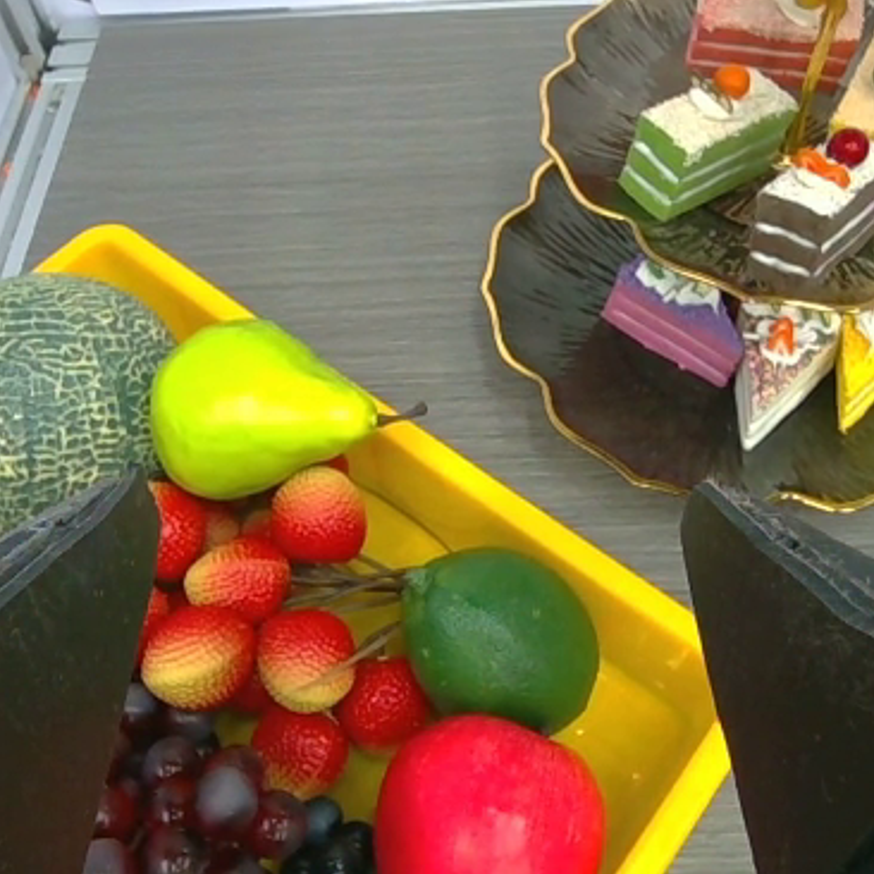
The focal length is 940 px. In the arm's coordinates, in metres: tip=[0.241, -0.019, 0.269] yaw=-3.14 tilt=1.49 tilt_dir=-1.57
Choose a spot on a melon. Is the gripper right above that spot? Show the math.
Melon: pixel (17, 388)
Spot straight below the gripper: (462, 775)
Error right in the picture ~ -0.160 m
Error up in the picture ~ 0.129 m
Picture right, in the arm's axes = (cos(yaw), sin(yaw)) = (cos(-3.14), sin(-3.14)) = (-1.000, -0.002)
Picture up, in the arm's axes = (-sin(yaw), cos(yaw)) = (0.002, -1.000)
Move = error right * picture right + error up * picture up = -0.160 * (-1.000, -0.002) + 0.129 * (0.002, -1.000) = (0.160, -0.129) m
Goal = tip + move = (0.241, -0.019) + (0.160, -0.129) = (0.401, -0.148) m
Length of the move = sqrt(0.160**2 + (-0.129)**2) = 0.206 m
Lined up (within 0.02 m)? 0.206 >= 0.02, so no
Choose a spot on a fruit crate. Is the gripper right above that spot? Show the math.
Fruit crate: pixel (648, 734)
Spot straight below the gripper: (462, 775)
Error right in the picture ~ 0.072 m
Error up in the picture ~ 0.030 m
Picture right, in the arm's axes = (cos(yaw), sin(yaw)) = (cos(-3.14), sin(-3.14)) = (-1.000, -0.002)
Picture up, in the arm's axes = (-sin(yaw), cos(yaw)) = (0.002, -1.000)
Move = error right * picture right + error up * picture up = 0.072 * (-1.000, -0.002) + 0.030 * (0.002, -1.000) = (-0.072, -0.030) m
Goal = tip + move = (0.241, -0.019) + (-0.072, -0.030) = (0.169, -0.049) m
Length of the move = sqrt((-0.072)**2 + (-0.030)**2) = 0.078 m
Lined up (within 0.02 m)? 0.078 >= 0.02, so no
